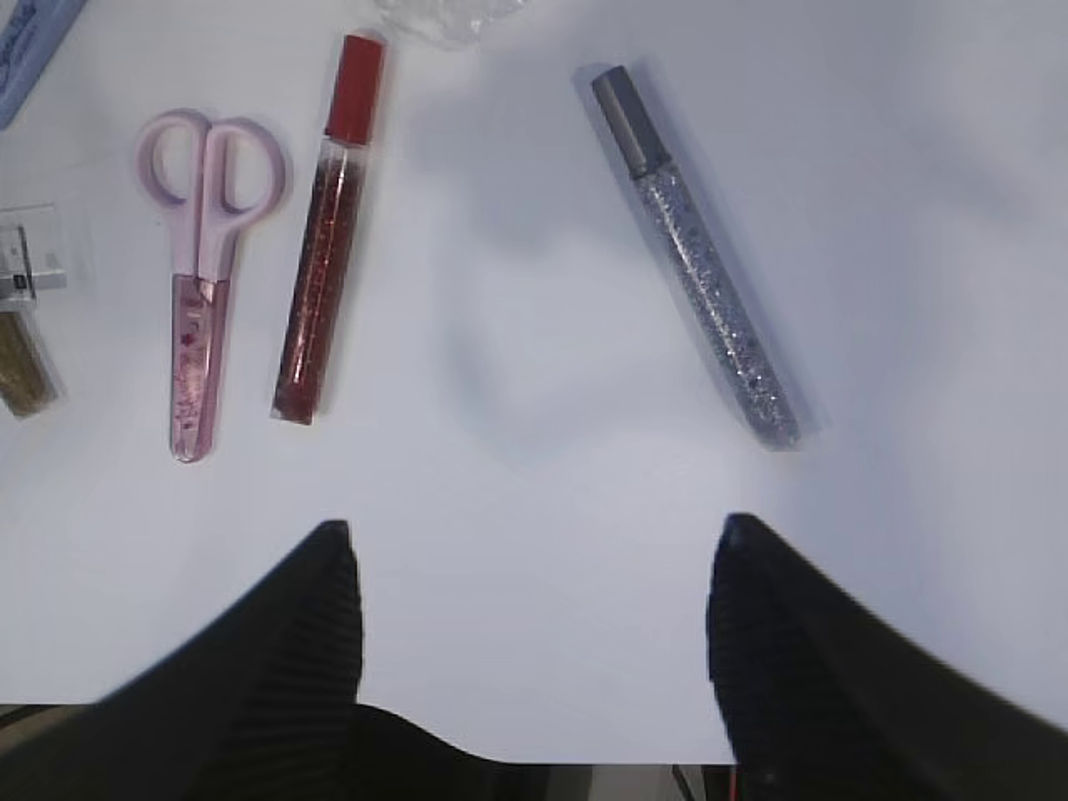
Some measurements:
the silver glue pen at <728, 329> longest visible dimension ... 12.8 cm
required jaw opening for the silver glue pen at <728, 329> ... 1.3 cm
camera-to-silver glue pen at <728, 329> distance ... 25.3 cm
